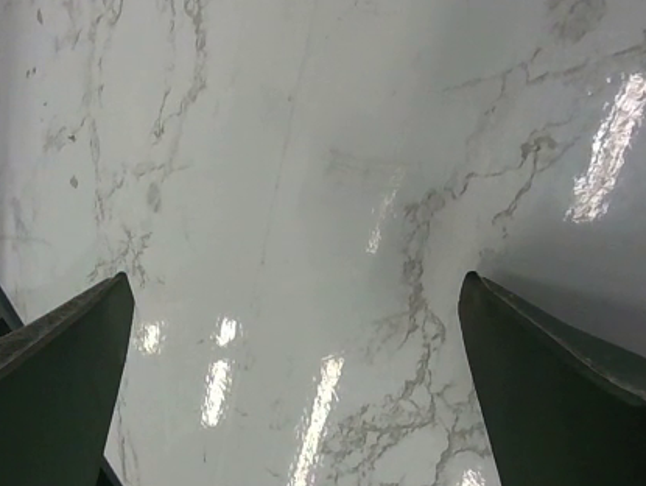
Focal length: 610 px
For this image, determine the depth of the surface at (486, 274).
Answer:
15.2 cm
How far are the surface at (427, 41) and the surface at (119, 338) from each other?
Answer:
10.5 cm
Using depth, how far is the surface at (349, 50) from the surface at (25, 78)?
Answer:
28.6 cm
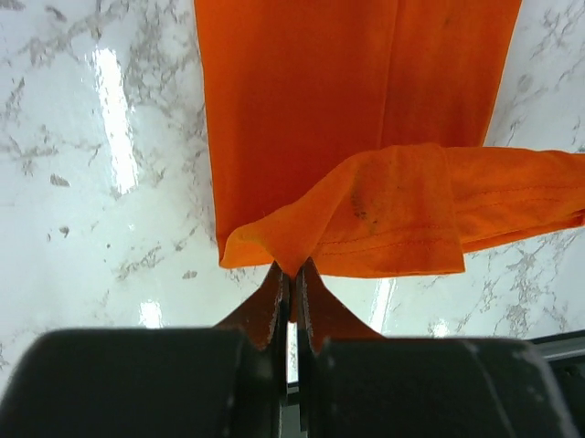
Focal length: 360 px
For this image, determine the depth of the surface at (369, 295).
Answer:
32.1 cm
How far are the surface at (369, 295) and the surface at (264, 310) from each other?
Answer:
24.7 cm
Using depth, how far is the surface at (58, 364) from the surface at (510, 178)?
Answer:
18.9 cm
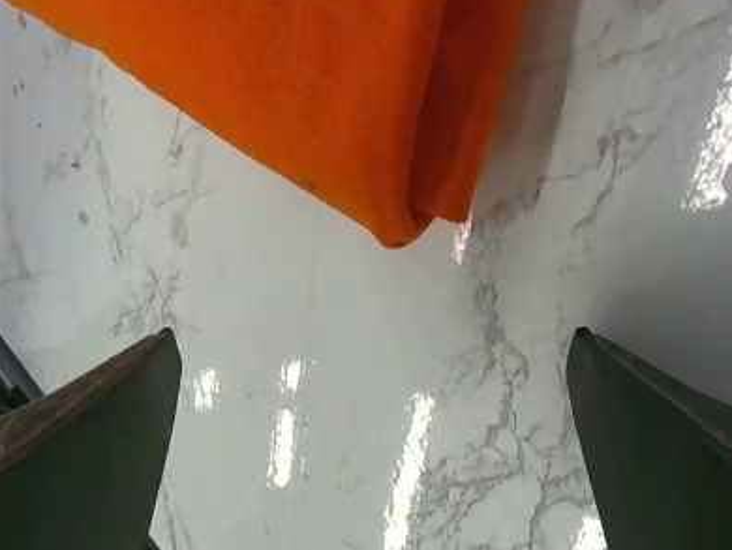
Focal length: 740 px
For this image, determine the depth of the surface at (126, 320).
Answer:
32.8 cm
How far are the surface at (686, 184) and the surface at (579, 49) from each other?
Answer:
3.3 cm
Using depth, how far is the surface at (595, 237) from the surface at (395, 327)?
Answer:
6.6 cm
